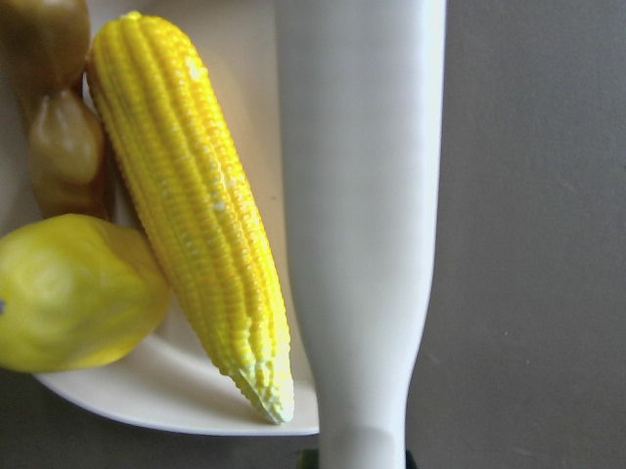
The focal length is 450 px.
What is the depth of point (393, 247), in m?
0.105
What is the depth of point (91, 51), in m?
0.183
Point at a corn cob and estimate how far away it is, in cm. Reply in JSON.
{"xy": [157, 106], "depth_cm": 17.6}
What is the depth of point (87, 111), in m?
0.192
